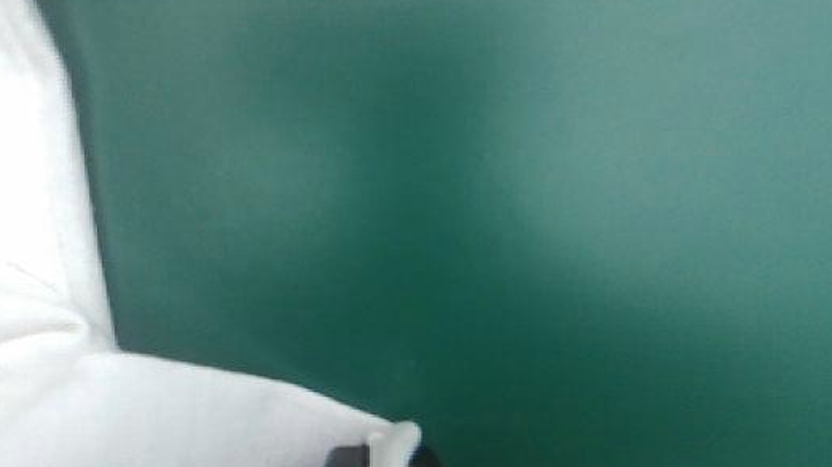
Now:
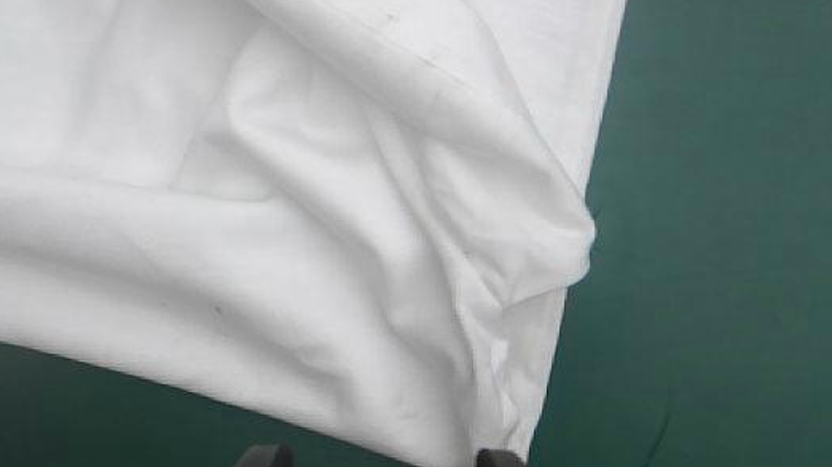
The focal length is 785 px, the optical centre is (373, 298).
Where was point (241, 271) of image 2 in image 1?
out of view
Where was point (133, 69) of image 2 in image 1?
out of view
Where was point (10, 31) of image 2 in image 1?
out of view
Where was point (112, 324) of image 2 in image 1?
out of view
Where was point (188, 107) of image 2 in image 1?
out of view
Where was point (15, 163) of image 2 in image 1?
out of view
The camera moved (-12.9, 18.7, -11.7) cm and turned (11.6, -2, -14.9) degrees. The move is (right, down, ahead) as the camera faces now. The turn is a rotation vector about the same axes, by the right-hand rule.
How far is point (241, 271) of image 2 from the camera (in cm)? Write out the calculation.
Same point in image 1: out of view, so can't triangulate
Depth by eye ≈ 24.4 cm
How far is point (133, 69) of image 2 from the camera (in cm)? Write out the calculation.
Same point in image 1: out of view, so can't triangulate
Depth by eye ≈ 25.6 cm
